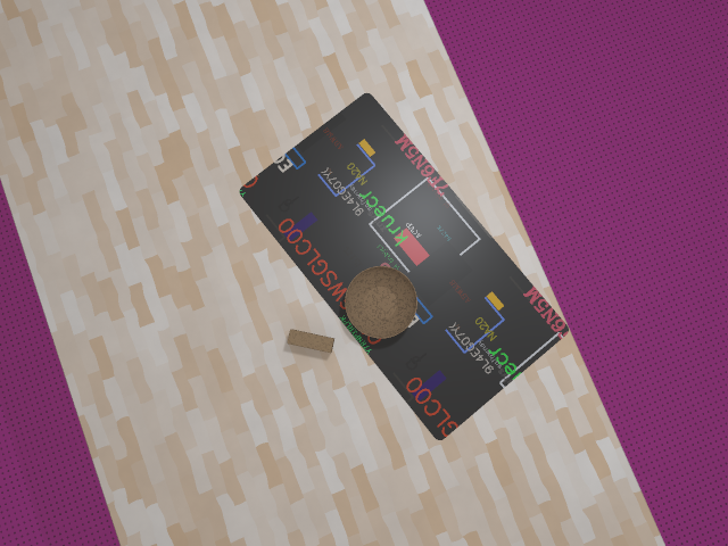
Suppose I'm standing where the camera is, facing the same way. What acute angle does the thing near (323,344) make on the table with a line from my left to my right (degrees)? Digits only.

12

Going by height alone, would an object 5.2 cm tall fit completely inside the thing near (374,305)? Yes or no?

no

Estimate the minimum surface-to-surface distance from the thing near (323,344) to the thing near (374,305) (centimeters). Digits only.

3.6

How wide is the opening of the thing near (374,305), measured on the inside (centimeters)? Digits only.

10.3

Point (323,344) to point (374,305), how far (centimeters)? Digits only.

9.8

